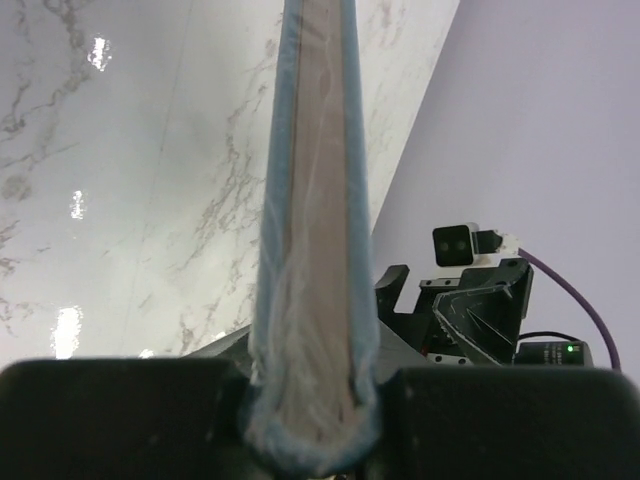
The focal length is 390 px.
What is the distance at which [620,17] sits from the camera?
56.8 cm

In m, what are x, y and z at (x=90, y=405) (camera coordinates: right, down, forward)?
(-0.020, 0.014, 0.032)

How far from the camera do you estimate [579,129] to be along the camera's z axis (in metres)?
0.61

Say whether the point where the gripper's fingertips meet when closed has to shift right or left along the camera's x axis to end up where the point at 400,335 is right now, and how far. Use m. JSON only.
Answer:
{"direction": "right", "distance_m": 0.067}

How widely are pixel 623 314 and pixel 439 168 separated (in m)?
0.38

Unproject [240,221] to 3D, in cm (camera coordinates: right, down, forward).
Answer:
(-7.8, -1.8, 35.6)

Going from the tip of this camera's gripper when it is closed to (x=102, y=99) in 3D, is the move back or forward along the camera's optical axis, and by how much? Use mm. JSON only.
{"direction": "forward", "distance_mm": 52}

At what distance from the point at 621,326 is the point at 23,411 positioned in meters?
0.78

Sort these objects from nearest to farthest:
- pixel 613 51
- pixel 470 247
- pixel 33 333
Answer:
pixel 33 333 → pixel 470 247 → pixel 613 51

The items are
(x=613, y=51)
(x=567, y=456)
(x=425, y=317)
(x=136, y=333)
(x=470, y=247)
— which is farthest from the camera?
(x=613, y=51)

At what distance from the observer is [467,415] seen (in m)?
0.03

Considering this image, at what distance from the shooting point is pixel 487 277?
32.0 centimetres

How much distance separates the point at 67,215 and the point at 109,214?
2.5cm

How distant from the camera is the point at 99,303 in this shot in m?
0.26

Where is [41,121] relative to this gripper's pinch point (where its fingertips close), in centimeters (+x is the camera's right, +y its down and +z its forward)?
(-13.2, -7.5, 3.2)

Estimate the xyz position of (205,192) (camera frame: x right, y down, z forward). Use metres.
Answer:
(-0.092, -0.037, 0.300)

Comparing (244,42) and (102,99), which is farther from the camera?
(244,42)

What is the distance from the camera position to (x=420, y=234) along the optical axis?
0.74 metres

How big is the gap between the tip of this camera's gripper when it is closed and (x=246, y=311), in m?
0.31

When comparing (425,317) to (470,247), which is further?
(470,247)

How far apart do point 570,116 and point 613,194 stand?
0.455 feet

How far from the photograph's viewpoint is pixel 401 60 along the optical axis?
1.698 ft

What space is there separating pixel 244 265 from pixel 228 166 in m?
0.12

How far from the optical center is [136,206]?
24.9cm

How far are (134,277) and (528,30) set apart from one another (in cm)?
67.9

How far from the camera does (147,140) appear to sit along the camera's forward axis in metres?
0.23

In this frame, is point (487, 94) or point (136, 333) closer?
point (136, 333)
